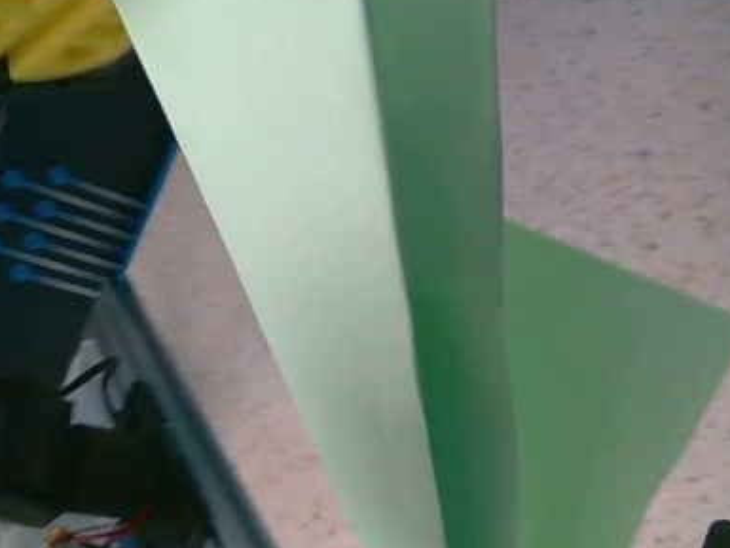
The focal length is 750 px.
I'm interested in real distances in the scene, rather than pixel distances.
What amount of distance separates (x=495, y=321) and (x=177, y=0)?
6.3cm

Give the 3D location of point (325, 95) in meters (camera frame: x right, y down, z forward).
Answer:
(-0.005, -0.021, 0.088)

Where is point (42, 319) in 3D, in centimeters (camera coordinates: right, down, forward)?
(-34.8, 4.9, 78.4)

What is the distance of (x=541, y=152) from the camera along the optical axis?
0.33 metres

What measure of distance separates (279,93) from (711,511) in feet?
0.66

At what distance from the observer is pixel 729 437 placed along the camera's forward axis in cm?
23.1

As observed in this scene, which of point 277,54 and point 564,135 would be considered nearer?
point 277,54

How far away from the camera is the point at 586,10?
1.100 feet

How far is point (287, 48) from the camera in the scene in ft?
0.29

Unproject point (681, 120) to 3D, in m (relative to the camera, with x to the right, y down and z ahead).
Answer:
(0.117, -0.057, 0.279)

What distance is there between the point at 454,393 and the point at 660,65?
247mm

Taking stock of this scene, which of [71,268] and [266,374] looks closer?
[266,374]

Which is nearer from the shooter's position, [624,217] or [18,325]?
[624,217]

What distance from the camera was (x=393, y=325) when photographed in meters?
0.09

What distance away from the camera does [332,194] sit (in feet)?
0.30

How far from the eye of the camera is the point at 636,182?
0.941ft

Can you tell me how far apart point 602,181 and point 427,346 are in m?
0.23

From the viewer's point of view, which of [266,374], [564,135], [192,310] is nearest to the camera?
[564,135]

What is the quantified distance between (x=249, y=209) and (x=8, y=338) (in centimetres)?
76.6

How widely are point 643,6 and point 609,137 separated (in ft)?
0.19

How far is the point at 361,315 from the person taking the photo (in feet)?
0.31

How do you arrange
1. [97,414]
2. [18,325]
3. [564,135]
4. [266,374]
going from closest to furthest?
[564,135]
[266,374]
[97,414]
[18,325]

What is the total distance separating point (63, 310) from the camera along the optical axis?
31.17 inches
